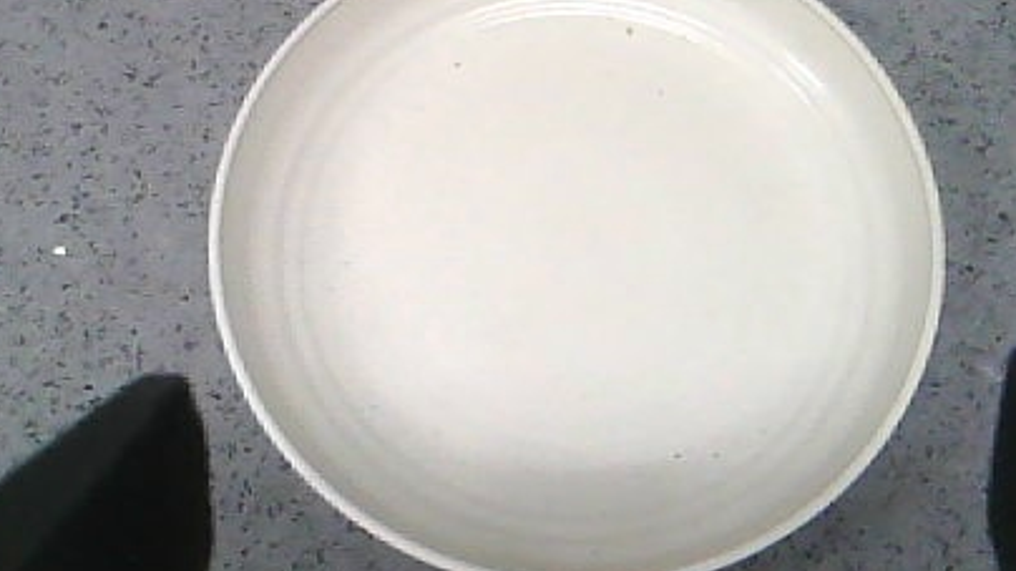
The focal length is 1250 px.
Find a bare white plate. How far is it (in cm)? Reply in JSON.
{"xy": [579, 240], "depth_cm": 34.7}
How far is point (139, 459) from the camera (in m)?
0.10
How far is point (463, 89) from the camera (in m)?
0.37
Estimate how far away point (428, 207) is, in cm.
34.9
